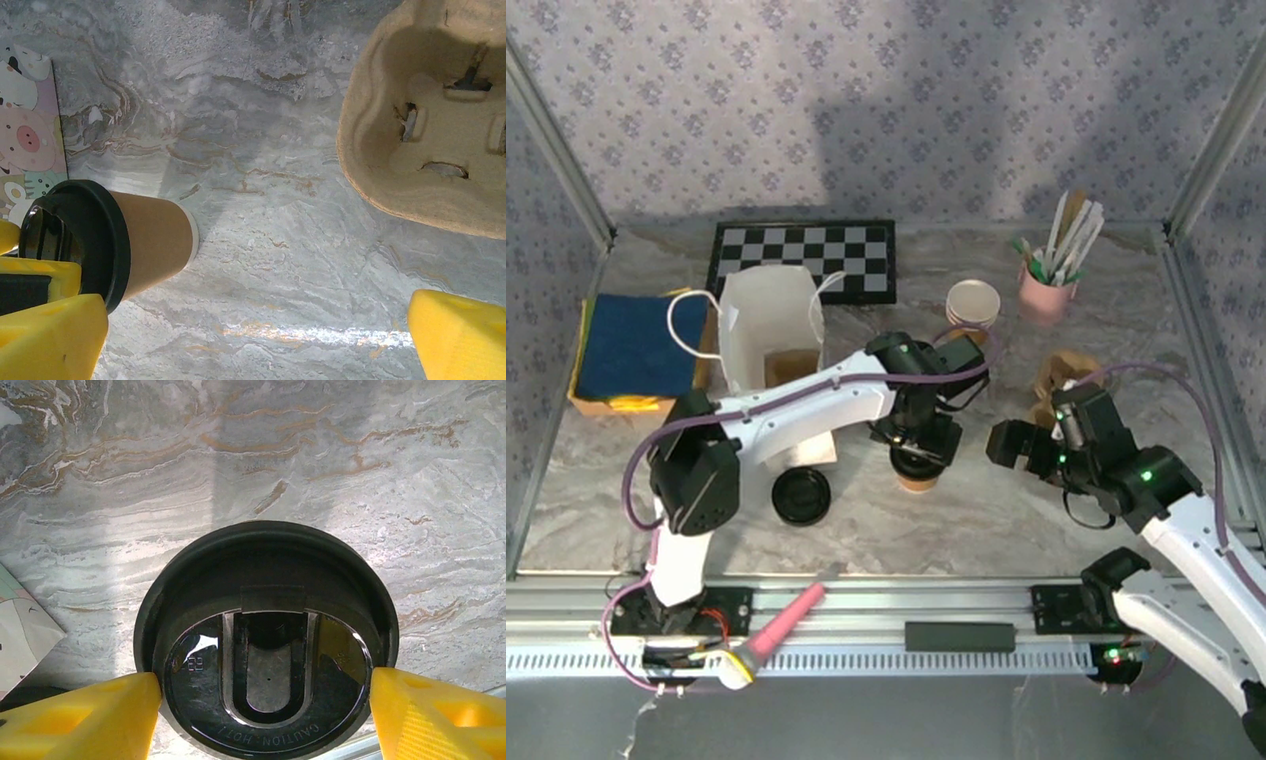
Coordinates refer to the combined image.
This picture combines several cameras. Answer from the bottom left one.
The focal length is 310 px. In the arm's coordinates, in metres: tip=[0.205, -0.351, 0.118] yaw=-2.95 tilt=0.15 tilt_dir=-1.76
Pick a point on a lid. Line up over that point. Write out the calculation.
Lid: at (265, 642)
Spot straight below the gripper: (261, 687)
Error right in the picture ≈ 0.002 m
Error up in the picture ≈ 0.015 m
Picture right, in the arm's axes = (cos(yaw), sin(yaw)) = (cos(-2.95), sin(-2.95)) = (-0.982, -0.190)
Picture up, in the arm's axes = (-sin(yaw), cos(yaw)) = (0.190, -0.982)
Move = error right × picture right + error up × picture up = 0.002 × (-0.982, -0.190) + 0.015 × (0.190, -0.982) = (0.001, -0.015) m
Target = tip + move = (0.205, -0.351) + (0.001, -0.015) = (0.206, -0.366) m
Length of the move = √(0.001² + (-0.015)²) = 0.015 m
Lined up to begin with (within 0.02 m)? 0.015 < 0.02, so yes
